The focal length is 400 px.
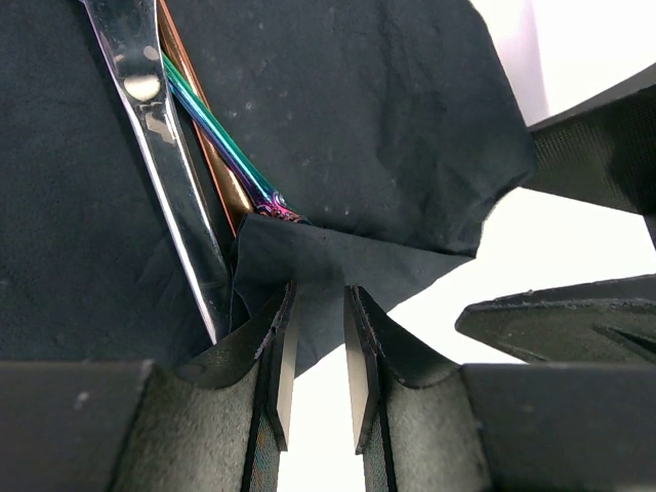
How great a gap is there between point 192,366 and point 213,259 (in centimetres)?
5.3

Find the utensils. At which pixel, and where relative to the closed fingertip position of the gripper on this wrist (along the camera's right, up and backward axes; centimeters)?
(207, 146), offset (-3.3, 4.9, 2.9)

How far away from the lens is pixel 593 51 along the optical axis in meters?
0.20

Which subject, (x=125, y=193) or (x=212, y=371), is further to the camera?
(x=125, y=193)

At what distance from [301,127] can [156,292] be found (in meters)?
0.07

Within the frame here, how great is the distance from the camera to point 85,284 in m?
0.12

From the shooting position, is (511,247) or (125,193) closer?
(125,193)

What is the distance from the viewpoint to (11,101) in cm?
10.0

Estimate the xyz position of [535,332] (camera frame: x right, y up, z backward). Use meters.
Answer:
(0.056, -0.023, -0.108)

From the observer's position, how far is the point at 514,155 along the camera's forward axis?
154 millimetres

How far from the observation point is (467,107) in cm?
14.6

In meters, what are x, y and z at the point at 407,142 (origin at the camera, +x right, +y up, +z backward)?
(0.029, 0.039, -0.150)

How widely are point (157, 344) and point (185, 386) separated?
0.10m

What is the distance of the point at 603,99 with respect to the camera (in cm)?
15.0

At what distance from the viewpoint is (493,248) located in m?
0.20

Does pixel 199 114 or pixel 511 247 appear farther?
pixel 511 247

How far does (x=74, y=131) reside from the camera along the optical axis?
0.350 ft

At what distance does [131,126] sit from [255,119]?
0.120 feet
